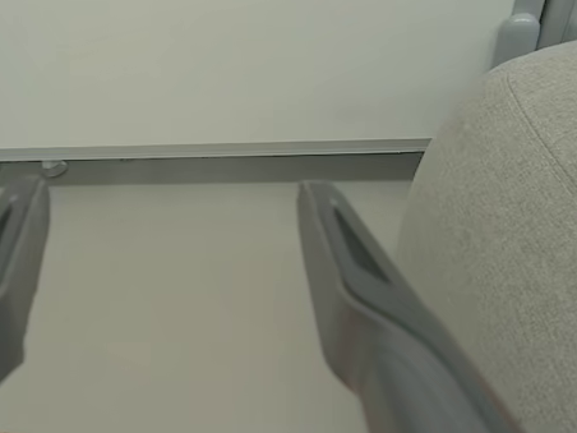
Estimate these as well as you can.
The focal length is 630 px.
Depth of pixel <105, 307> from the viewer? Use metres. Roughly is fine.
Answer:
0.69
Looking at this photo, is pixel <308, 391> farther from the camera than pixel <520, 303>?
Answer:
yep
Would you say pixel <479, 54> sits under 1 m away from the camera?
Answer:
yep
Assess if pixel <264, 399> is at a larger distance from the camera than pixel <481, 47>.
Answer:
nope
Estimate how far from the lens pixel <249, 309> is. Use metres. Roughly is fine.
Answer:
0.70
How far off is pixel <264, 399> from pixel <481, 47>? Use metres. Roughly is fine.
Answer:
0.44
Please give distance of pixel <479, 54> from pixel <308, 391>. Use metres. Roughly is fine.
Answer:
0.40
